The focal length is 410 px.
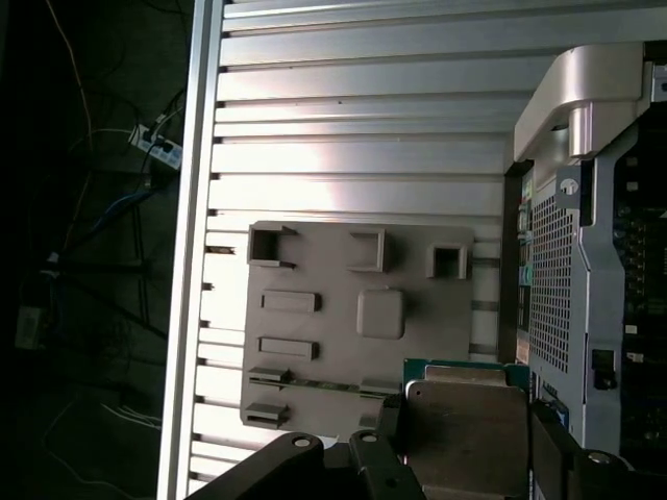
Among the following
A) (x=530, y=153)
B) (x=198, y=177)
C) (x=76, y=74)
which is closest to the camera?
(x=530, y=153)

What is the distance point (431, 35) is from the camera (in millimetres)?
397

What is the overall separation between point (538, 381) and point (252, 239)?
25.9cm

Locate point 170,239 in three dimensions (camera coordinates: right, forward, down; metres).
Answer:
(-0.469, 1.195, -0.055)

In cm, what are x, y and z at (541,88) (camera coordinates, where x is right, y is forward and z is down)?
(13.0, 25.3, -10.5)

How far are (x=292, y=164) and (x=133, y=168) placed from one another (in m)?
1.002

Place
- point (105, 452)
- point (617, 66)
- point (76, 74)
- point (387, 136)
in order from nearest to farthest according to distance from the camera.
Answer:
point (617, 66) → point (387, 136) → point (105, 452) → point (76, 74)

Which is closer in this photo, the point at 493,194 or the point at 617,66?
the point at 617,66

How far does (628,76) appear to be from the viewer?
0.209m

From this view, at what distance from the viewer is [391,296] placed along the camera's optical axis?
0.254 meters

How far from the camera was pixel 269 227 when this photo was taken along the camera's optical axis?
0.379 meters

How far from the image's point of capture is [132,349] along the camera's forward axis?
120.2 cm

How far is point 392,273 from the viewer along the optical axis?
386 mm

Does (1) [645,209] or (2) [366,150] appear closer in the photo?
(1) [645,209]

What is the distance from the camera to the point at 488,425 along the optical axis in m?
0.149

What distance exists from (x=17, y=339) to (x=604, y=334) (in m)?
1.549

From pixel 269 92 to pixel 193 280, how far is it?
214 millimetres

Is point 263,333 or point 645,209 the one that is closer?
point 645,209

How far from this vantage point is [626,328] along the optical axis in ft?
1.040

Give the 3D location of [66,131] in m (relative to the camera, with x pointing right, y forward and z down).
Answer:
(-0.854, 1.312, -0.405)

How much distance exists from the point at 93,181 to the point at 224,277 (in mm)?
1083

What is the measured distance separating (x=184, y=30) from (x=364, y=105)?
109.5 centimetres

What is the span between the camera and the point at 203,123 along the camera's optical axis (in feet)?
1.451
